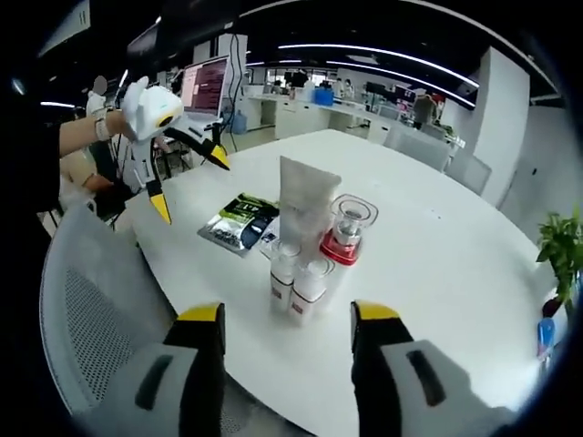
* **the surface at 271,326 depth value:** 22 cm
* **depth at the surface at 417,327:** 21 cm
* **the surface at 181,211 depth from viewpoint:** 38 cm
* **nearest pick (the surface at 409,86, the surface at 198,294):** the surface at 198,294
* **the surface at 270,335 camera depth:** 21 cm
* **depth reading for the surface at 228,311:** 23 cm
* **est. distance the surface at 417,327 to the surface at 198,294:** 34 cm
